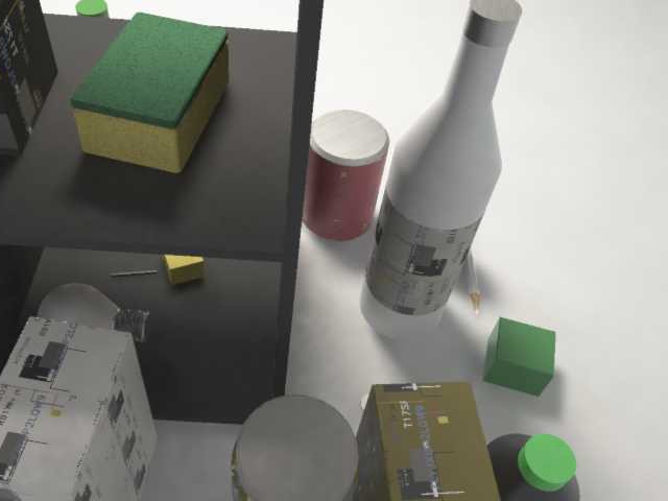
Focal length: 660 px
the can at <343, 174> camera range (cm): 58.2
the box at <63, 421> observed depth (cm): 35.1
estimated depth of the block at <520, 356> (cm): 55.0
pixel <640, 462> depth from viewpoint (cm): 54.3
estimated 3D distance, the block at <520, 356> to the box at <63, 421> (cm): 35.8
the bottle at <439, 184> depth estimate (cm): 44.7
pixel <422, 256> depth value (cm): 50.1
